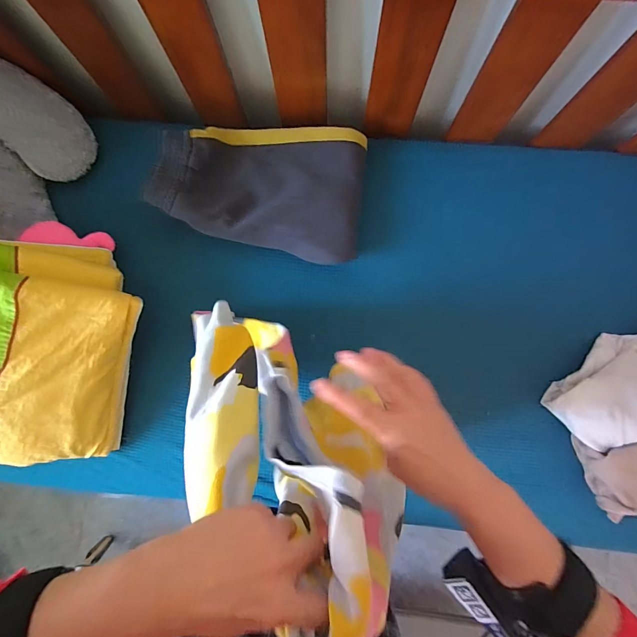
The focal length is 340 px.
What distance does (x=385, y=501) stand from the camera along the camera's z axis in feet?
1.212

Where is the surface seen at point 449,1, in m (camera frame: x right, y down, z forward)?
(0.162, -0.392, 0.425)

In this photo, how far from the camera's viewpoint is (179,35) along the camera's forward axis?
0.510 meters

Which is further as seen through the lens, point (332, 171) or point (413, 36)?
point (332, 171)

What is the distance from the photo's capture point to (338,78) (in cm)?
63.7

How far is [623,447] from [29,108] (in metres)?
1.182

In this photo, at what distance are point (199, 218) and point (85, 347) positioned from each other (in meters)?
0.278

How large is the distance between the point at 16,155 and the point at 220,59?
0.420m

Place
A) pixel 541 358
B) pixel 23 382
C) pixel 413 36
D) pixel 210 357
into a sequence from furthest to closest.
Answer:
pixel 541 358 > pixel 23 382 > pixel 413 36 > pixel 210 357

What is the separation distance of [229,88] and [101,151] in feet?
0.960

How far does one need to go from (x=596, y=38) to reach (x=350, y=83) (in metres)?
0.380

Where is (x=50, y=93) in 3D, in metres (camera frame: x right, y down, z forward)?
(-0.487, -0.409, 0.624)

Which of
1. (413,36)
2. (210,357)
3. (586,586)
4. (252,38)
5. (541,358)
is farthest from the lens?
(541,358)

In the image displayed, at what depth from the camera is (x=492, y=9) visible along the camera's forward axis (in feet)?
1.581

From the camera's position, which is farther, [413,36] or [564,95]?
[564,95]

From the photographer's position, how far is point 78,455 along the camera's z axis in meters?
0.606

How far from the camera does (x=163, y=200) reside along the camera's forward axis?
577 mm

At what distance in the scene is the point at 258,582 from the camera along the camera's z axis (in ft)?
0.723

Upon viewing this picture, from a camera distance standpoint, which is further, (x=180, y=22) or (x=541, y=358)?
(x=541, y=358)

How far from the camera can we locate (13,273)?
529mm

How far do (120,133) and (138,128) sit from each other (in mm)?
35

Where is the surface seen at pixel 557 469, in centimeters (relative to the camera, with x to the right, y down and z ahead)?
(44.5, 28.0, 63.9)

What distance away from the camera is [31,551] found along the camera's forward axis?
109.6cm
